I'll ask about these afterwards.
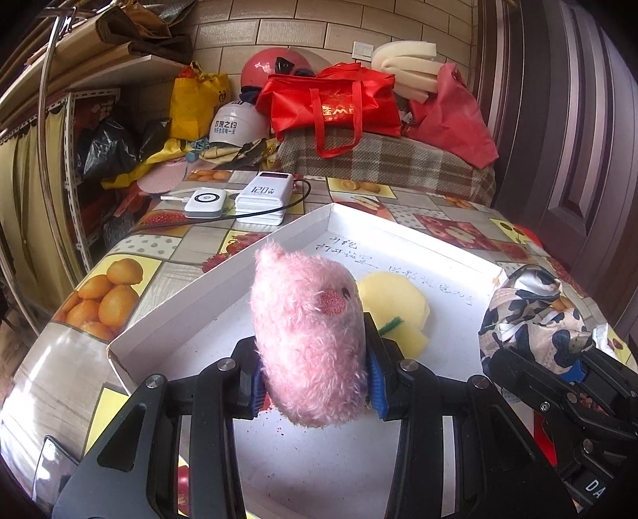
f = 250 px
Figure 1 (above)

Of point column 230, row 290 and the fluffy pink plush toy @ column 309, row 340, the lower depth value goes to the fluffy pink plush toy @ column 309, row 340.
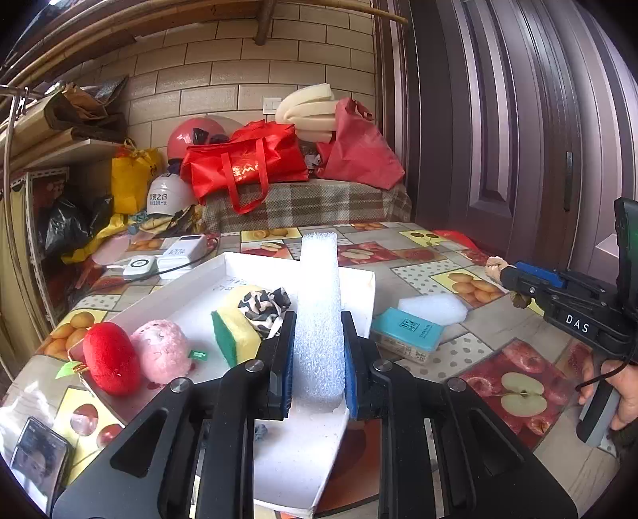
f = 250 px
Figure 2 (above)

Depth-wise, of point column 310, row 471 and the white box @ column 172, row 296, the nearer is point column 310, row 471.
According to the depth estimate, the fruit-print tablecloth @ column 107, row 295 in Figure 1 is 0.173 m from the camera.
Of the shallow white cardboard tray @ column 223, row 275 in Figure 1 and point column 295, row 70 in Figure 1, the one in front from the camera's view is the shallow white cardboard tray @ column 223, row 275 in Figure 1.
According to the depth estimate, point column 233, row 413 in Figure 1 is 0.063 m from the camera.
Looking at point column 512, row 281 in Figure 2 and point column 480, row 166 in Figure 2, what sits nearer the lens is point column 512, row 281 in Figure 2.
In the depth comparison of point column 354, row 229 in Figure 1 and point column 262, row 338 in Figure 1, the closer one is point column 262, row 338 in Figure 1.
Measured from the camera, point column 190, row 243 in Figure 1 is 0.271 m away.
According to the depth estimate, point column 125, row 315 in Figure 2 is 0.212 m from the camera.
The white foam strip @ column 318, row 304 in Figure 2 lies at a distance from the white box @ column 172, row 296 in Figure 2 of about 0.260 m.
